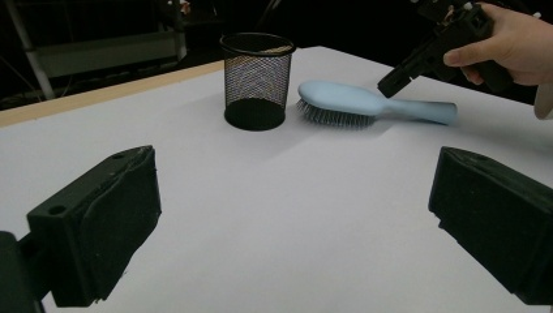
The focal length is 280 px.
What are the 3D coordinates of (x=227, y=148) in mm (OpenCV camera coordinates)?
(-54, -9, 323)

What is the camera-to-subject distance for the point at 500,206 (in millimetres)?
70

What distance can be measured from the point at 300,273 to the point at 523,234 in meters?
0.16

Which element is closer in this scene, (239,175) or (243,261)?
(243,261)

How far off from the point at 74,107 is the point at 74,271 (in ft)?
1.45

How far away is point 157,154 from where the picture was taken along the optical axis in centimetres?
30.3

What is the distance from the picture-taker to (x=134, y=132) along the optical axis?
1.103ft

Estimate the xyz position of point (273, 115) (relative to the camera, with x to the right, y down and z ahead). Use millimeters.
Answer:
(-2, -50, 354)

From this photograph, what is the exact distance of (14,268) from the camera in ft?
0.16

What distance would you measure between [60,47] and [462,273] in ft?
5.71

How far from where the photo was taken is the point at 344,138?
357 mm

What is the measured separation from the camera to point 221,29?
80.53 inches

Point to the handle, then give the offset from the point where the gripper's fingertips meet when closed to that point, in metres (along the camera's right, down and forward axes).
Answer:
(418, 111), offset (0.192, -0.069, 0.286)

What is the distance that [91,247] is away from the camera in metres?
0.06

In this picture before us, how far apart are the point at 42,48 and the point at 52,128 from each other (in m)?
1.35

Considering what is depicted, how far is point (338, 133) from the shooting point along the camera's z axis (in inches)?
14.50

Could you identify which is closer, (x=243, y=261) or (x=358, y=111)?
(x=243, y=261)

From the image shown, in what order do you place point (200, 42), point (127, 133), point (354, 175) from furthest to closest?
point (200, 42) → point (127, 133) → point (354, 175)
